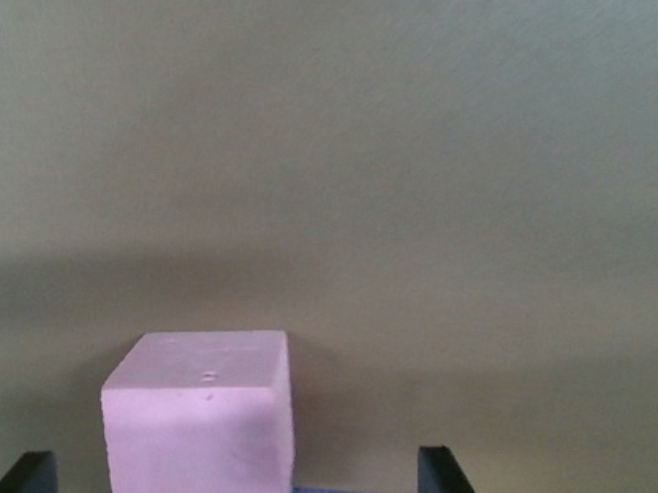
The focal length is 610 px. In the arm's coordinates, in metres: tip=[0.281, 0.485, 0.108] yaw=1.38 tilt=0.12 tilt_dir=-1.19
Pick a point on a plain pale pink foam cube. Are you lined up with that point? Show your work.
Plain pale pink foam cube: pixel (193, 403)
Going straight down, the gripper lands at: (267, 360)
Offset right in the picture ~ -0.024 m
Offset up in the picture ~ -0.011 m
Picture right, in the arm's axes = (cos(yaw), sin(yaw)) = (cos(1.38), sin(1.38)) = (0.190, 0.982)
Picture up, in the arm's axes = (-sin(yaw), cos(yaw)) = (-0.982, 0.190)
Move = offset right * picture right + offset up * picture up = -0.024 * (0.190, 0.982) + (-0.011) * (-0.982, 0.190) = (0.006, -0.026) m
New position = tip + move = (0.281, 0.485) + (0.006, -0.026) = (0.287, 0.459) m
Distance to move = sqrt(0.006**2 + (-0.026)**2) = 0.027 m
Lined up (within 0.02 m)? 0.027 >= 0.02, so no
